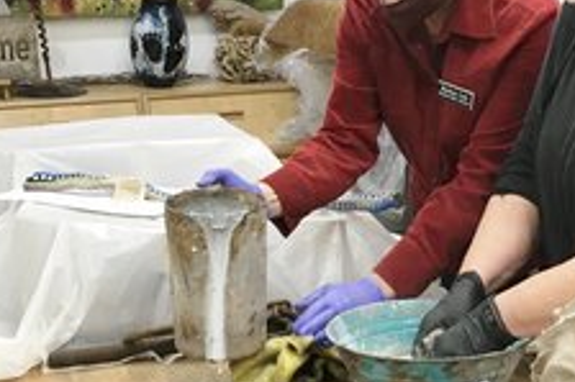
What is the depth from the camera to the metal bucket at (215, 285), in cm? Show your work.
Edges: (215, 187), (215, 362)
Actual size across the view ≈ 22.9 cm
Size in the image = 362 - 187 = 175 px
Focal length ≈ 1210 px
Depth = focal length * actual size / size in the image = 1210 * 22.9 / 175 = 158.3 cm
